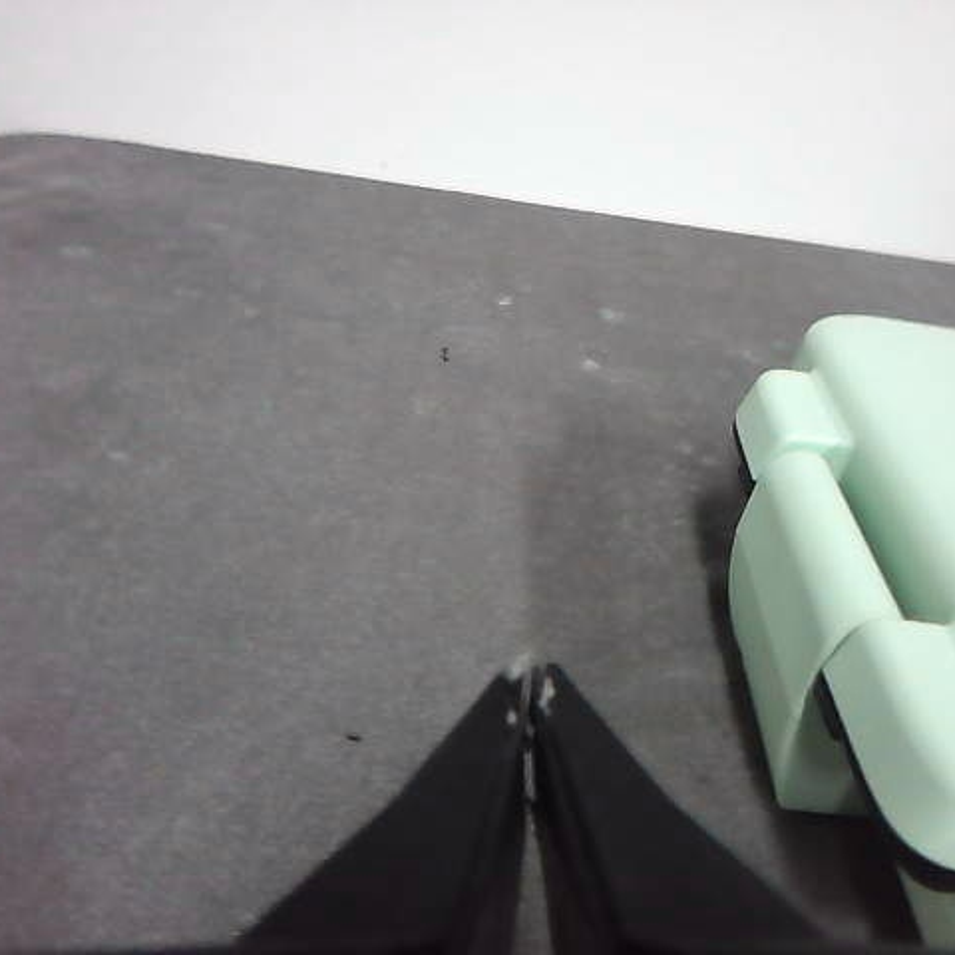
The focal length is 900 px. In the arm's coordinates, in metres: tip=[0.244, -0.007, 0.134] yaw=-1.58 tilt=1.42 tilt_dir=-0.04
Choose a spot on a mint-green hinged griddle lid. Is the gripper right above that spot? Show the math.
Mint-green hinged griddle lid: pixel (942, 552)
Where the gripper would land: below the image
Gap right in the image: about 0.105 m
Gap up in the image: about 0.092 m
Image right, in the arm's axes = (cos(yaw), sin(yaw)) = (cos(-1.58), sin(-1.58)) = (-0.009, -1.000)
Image up, in the arm's axes = (-sin(yaw), cos(yaw)) = (1.000, -0.009)
Move = gap right * image right + gap up * image up = 0.105 * (-0.009, -1.000) + 0.092 * (1.000, -0.009) = (0.091, -0.106) m
Goal = tip + move = (0.244, -0.007) + (0.091, -0.106) = (0.335, -0.113) m
Distance to move = sqrt(0.091^2 + (-0.106)^2) = 0.140 m
Lined up (within 0.02 m)? 0.140 >= 0.02, so no
